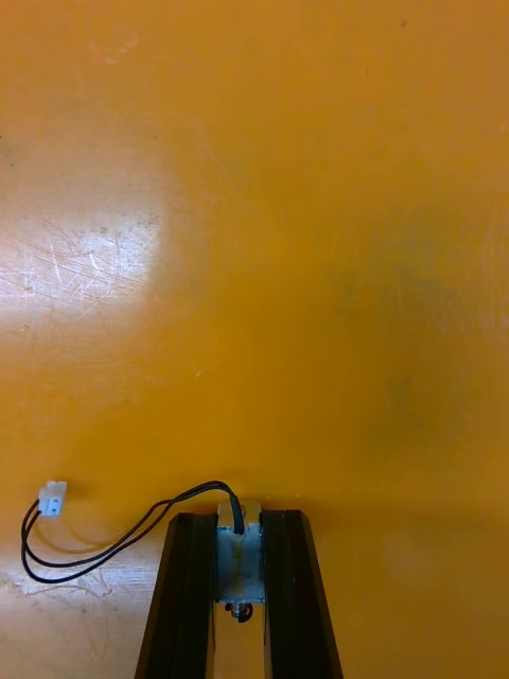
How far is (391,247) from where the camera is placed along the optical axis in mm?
99

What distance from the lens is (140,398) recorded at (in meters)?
0.10

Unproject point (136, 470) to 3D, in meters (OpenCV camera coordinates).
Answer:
(-0.026, 0.035, 0.102)

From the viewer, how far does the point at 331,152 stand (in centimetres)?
9.6

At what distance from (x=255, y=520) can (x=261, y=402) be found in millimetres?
27

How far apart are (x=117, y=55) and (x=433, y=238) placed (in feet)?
0.27

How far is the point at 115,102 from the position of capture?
93 mm

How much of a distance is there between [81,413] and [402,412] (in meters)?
0.08

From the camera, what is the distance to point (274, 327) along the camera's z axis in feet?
0.33

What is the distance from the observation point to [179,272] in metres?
0.10

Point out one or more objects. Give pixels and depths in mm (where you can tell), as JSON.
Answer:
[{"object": "white plug", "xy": [52, 495], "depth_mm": 101}, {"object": "black cable", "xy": [129, 537]}]

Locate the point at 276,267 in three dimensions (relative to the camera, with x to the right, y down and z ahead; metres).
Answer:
(0.007, -0.014, 0.098)

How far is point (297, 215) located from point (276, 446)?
0.06 m

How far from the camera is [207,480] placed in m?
0.10

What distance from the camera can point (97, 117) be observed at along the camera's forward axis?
0.09 metres
